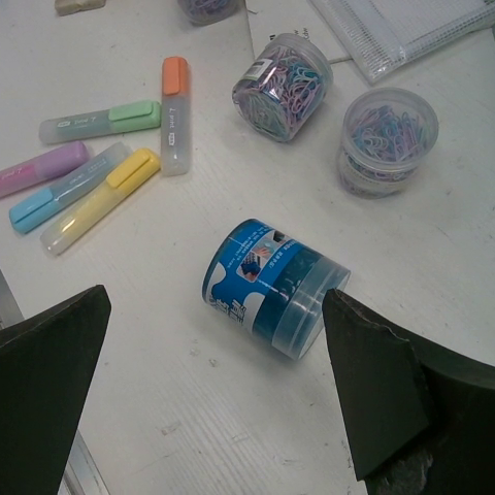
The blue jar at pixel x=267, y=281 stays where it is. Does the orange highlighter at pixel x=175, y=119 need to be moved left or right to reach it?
right
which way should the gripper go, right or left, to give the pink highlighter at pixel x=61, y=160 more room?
right
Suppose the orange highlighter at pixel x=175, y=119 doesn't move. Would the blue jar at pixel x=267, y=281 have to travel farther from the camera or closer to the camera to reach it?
farther
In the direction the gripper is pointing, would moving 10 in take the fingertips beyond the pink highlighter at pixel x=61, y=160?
yep
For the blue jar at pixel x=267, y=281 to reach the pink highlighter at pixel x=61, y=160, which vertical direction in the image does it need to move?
up
